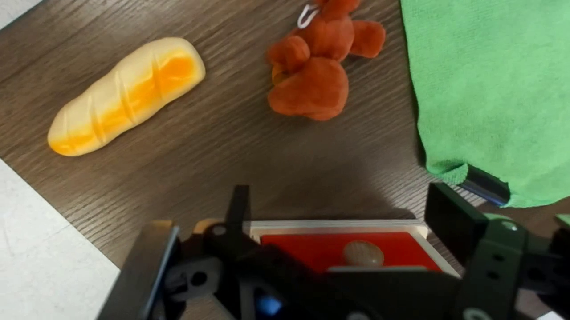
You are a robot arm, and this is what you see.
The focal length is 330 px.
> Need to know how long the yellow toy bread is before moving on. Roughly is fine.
102 mm
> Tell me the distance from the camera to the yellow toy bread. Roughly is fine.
182 mm
